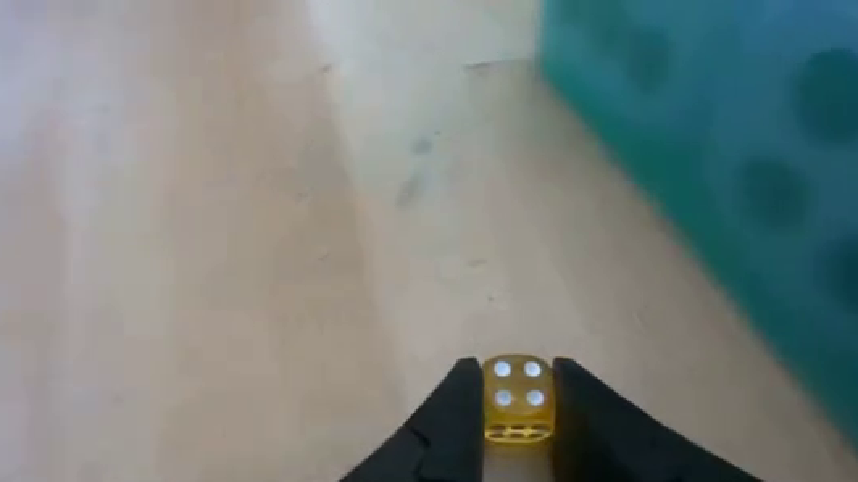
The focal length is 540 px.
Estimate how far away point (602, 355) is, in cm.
12.4
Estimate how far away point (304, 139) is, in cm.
15.7
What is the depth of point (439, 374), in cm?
11.9
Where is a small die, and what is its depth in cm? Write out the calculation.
Position in the image: (518, 373)
Edge pixels: (518, 354), (521, 441)
Size in the image = sqrt((521 - 518)**2 + (441 - 354)**2) = 87 px
Actual size ~ 1.7 cm
Distance from the camera = focal length * actual size / size in the image = 540 * 1.7 / 87 = 10.6 cm
